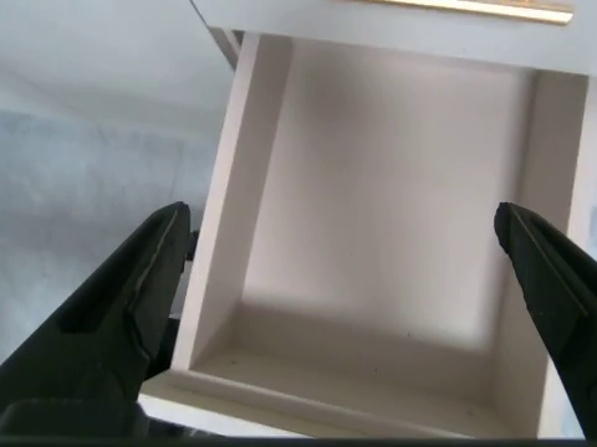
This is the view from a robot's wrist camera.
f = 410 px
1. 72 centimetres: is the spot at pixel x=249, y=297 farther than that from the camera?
No
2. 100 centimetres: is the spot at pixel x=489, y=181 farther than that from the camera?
No
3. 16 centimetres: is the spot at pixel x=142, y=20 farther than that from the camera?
Yes
